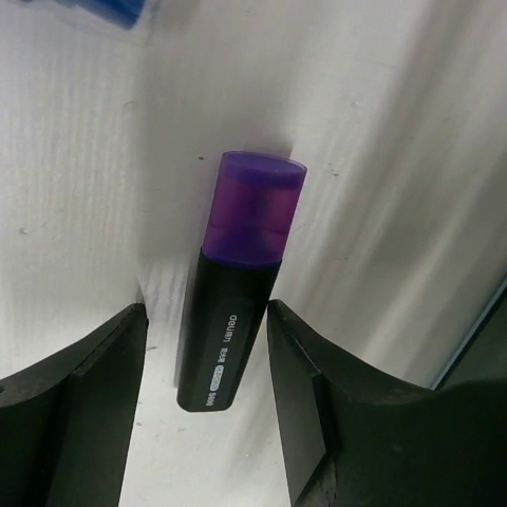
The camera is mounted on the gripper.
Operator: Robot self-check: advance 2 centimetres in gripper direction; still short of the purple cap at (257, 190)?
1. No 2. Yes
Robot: 1
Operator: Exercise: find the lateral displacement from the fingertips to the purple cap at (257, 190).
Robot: 1.5 centimetres right.
